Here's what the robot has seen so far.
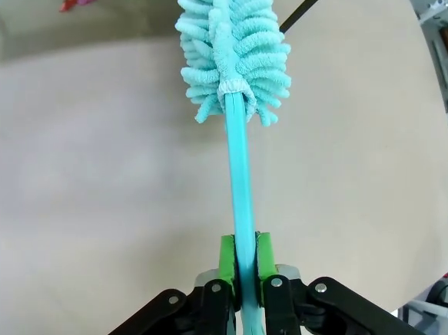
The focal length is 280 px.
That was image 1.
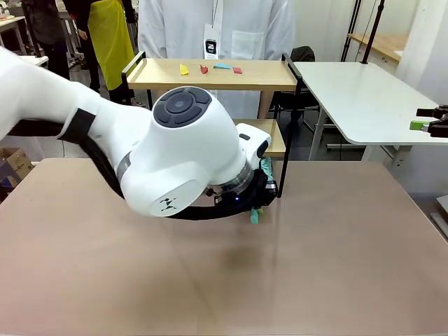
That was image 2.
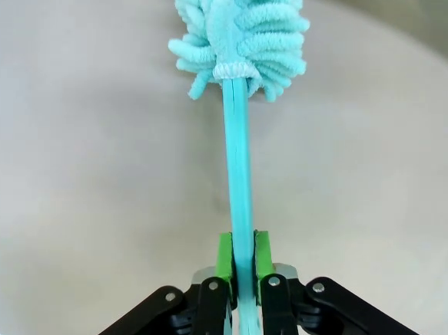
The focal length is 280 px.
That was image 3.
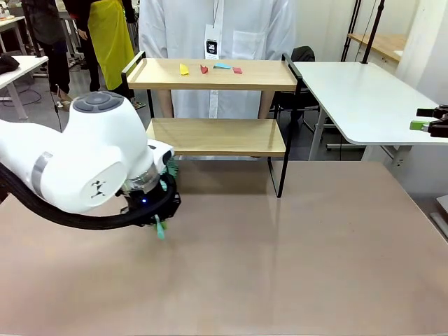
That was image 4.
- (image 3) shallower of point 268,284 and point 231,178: Point 268,284
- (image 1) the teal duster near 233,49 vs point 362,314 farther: The teal duster near 233,49
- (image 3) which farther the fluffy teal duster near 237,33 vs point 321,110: Point 321,110
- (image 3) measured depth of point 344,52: 0.195 m
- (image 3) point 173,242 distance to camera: 0.208 m
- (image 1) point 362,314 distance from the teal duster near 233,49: 0.126 m
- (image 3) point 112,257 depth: 0.206 m
